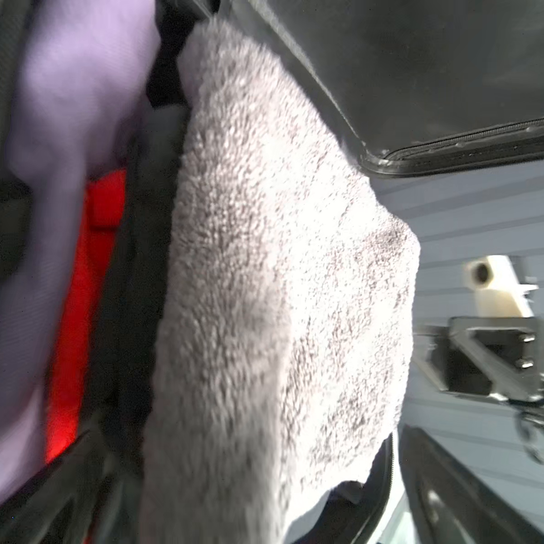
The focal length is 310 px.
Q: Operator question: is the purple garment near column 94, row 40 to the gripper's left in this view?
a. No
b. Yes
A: b.
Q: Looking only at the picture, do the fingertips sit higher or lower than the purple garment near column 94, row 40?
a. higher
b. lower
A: b.
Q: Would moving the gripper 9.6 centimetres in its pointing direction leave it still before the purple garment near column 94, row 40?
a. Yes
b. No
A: b.
